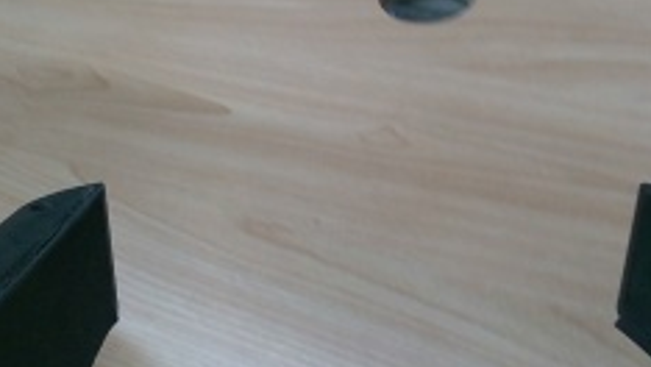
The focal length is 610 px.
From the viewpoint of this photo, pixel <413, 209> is 23 cm away.
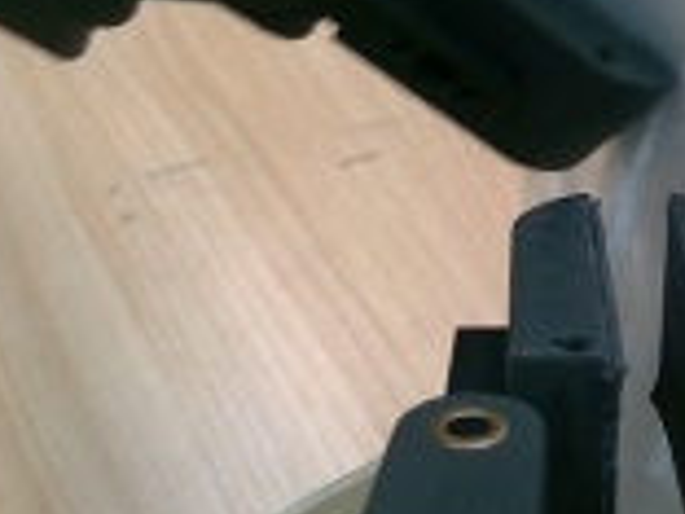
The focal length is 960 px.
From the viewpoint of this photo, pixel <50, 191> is 41 cm away.
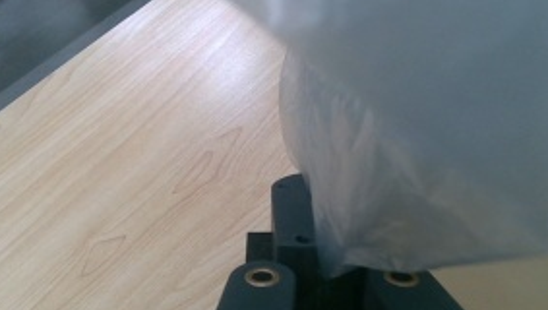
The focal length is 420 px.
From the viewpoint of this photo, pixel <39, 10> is 168 cm away.
